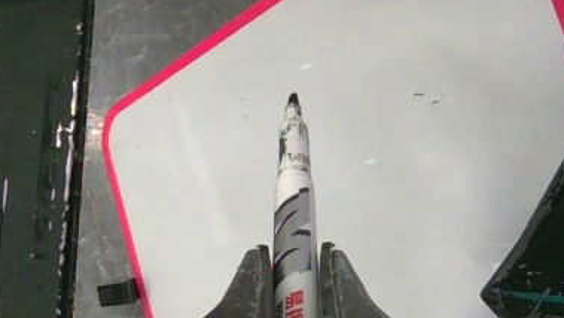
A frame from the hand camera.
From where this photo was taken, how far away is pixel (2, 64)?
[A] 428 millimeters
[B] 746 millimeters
A

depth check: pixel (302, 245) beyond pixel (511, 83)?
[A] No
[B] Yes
A

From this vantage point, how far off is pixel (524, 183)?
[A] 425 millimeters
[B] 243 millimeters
B

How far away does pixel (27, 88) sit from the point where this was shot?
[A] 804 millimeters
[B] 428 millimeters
B

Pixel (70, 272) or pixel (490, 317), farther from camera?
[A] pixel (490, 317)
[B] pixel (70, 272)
B

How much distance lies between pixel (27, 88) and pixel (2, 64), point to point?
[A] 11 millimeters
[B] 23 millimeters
B

